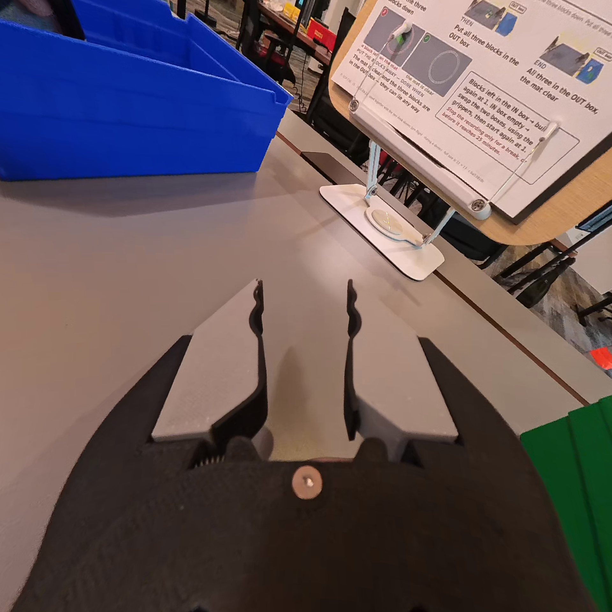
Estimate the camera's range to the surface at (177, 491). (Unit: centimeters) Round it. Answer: 5
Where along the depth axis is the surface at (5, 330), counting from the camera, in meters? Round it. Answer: 0.14
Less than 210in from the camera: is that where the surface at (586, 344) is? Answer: yep
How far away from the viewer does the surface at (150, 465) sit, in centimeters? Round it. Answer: 6
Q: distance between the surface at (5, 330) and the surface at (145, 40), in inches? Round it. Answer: 16
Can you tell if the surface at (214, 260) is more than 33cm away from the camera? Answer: nope
